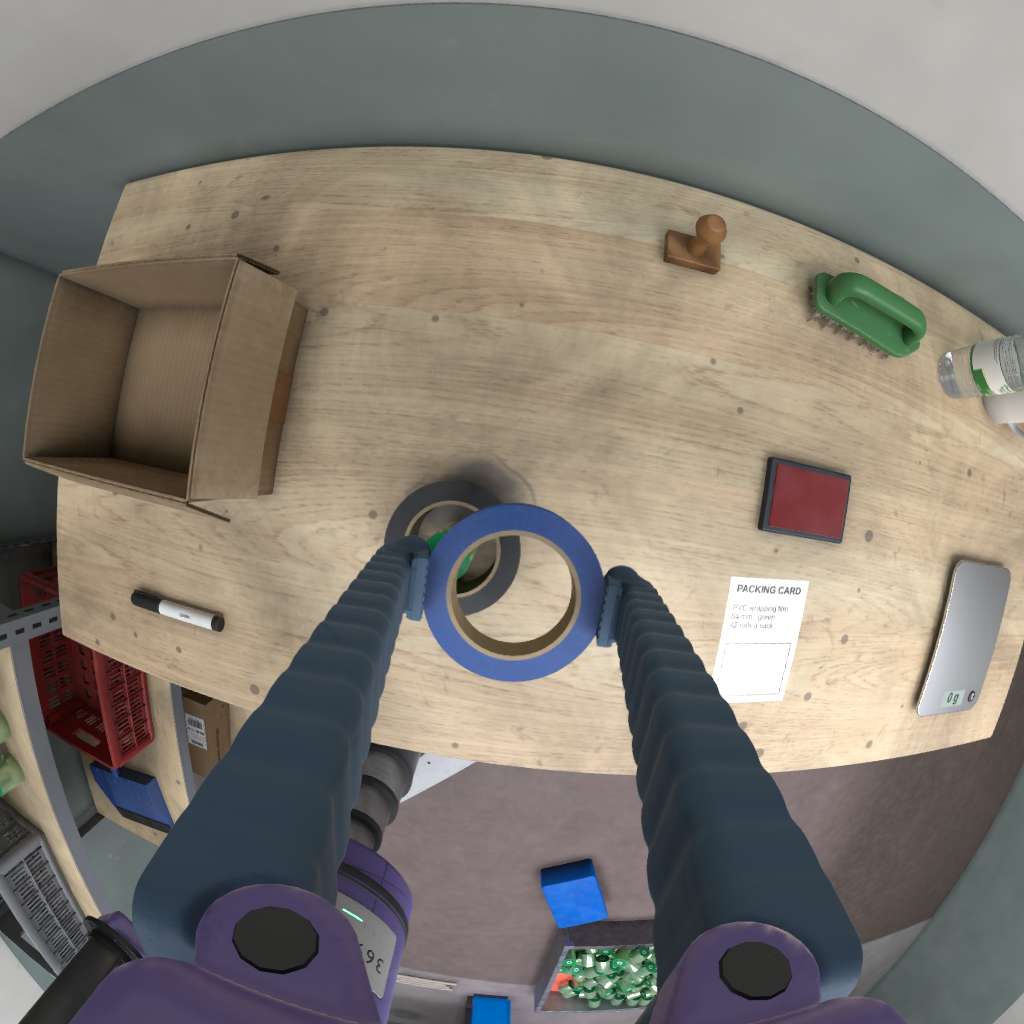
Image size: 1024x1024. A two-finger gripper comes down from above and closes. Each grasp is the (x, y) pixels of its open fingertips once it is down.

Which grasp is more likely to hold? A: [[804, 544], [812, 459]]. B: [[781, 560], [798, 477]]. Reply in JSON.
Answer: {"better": "A", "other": "finger_hits_object"}

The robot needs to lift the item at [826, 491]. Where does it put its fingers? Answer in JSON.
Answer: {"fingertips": [[797, 544], [810, 458]]}

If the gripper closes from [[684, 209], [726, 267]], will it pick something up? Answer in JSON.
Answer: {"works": true}

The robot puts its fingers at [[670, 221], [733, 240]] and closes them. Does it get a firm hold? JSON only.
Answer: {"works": true}

